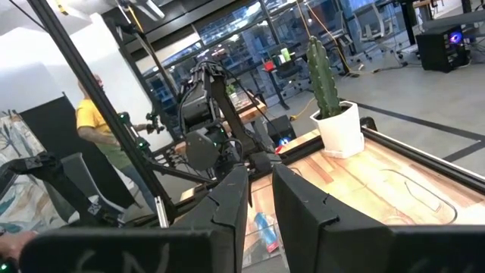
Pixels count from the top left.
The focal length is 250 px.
width of the cactus @ 319,63? Give it in centimetres. Round it. Tell me briefly. Maybe 6 cm.
Tell me the actual length of the cactus @ 319,63. Give it in centimetres. Round it. Tell me briefly. That's around 24 cm.
